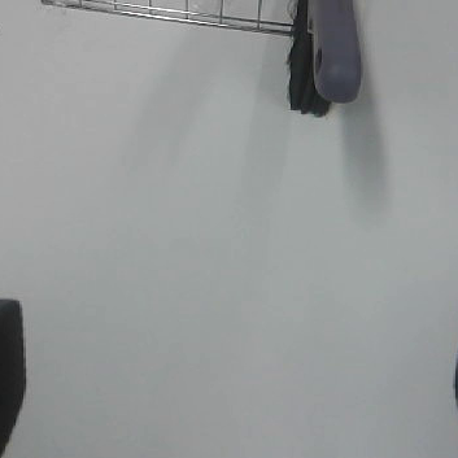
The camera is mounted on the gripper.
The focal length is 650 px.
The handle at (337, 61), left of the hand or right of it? right
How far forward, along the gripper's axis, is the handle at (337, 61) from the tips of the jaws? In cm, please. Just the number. 28.0
